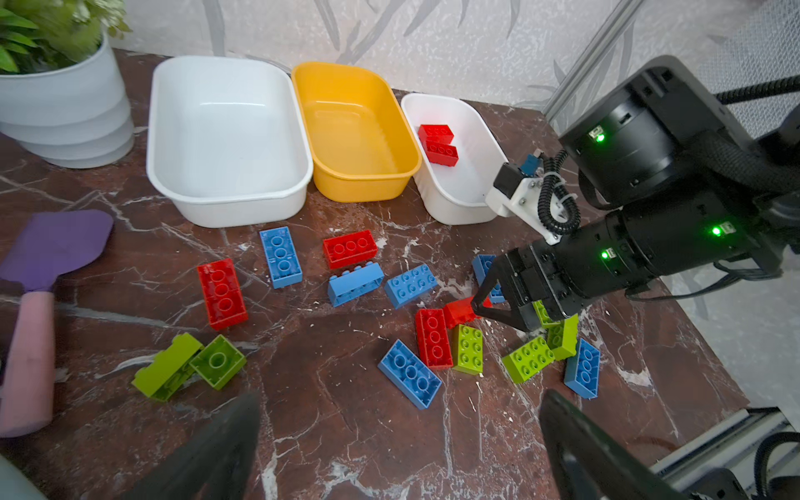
[request] Gust hitting the white tub at pixel column 229, row 155 on its outward-facing side: would it move left or right in the photo?
[a] right
[b] left
[reply] [a]
[request] Would denying that the blue brick at pixel column 401, row 365 is to the left of the red lego at pixel column 226, row 309 be a mistake?
[a] yes
[b] no
[reply] [b]
[request] Was the camera aimed too far left to have the white tub at pixel column 229, row 155 centred?
[a] no
[b] yes
[reply] [a]
[request] To close the gap between the blue brick at pixel column 401, row 365 and the red lego at pixel column 226, row 309 by moving only the blue brick at pixel column 401, row 365, which way should the arm slide it in the image, left or right?
[a] right
[b] left
[reply] [b]
